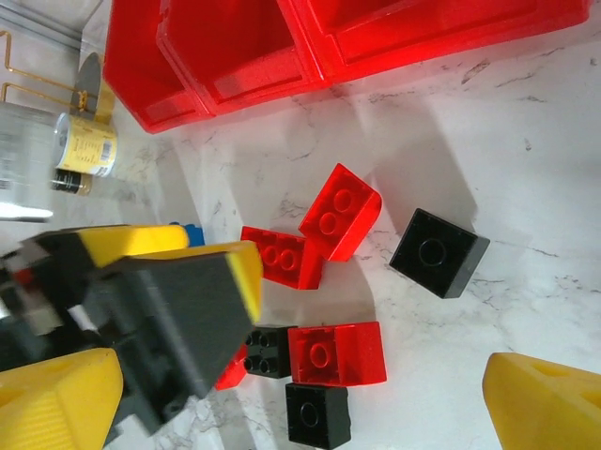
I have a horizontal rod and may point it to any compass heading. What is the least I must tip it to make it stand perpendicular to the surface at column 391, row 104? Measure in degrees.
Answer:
90 degrees
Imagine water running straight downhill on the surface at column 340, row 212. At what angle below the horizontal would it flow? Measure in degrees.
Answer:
4 degrees
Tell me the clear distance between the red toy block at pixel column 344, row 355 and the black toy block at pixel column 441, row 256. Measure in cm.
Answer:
3.6 cm
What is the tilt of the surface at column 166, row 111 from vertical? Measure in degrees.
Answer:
39 degrees
